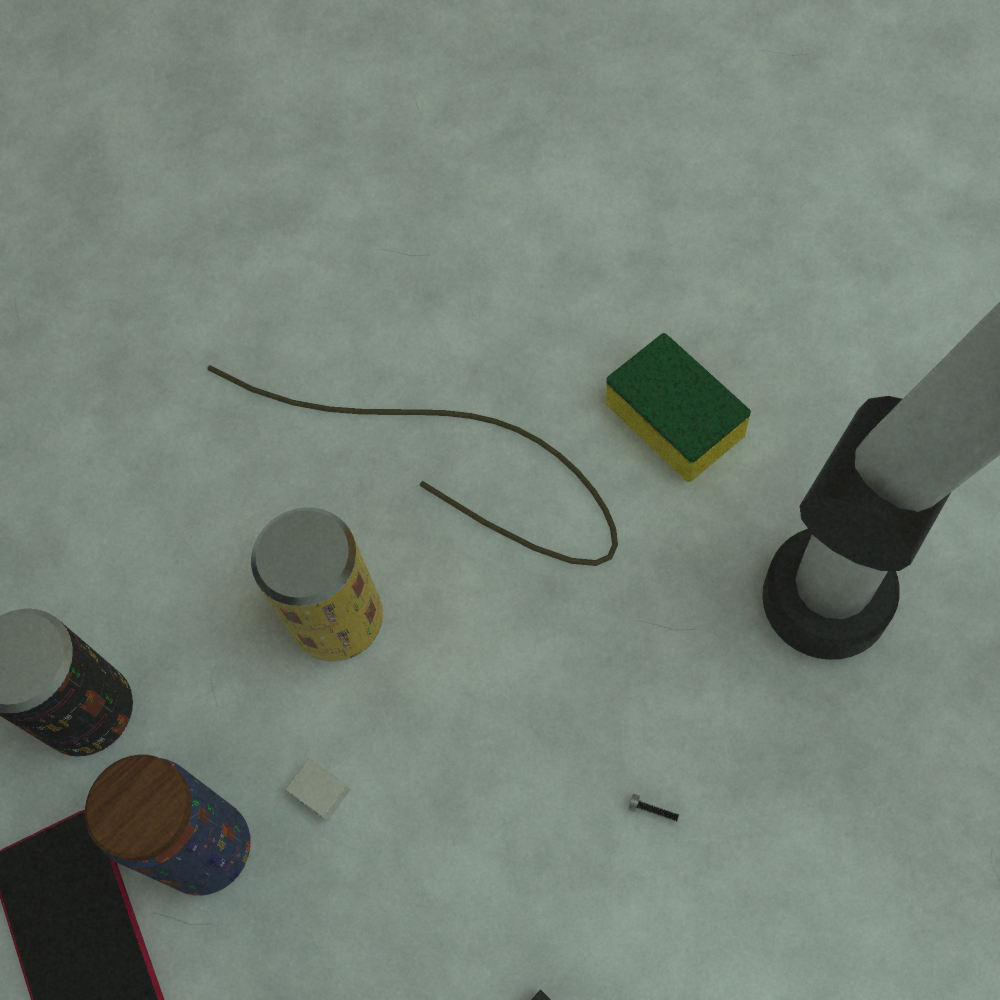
lens-to-block at x=318, y=789 distance: 828 mm.
sensor-to-can at x=318, y=583 distance: 773 mm.
est. distance the block at x=318, y=789 to the point at x=646, y=312: 436 mm.
the point at x=829, y=724-the point at x=646, y=312 closer to camera: The point at x=829, y=724.
the point at x=144, y=93 → the can at x=318, y=583 length: 563 mm.
the point at x=558, y=617 distance from viewpoint: 883 mm.
the point at x=558, y=617 / the point at x=118, y=997 distance: 373 mm.
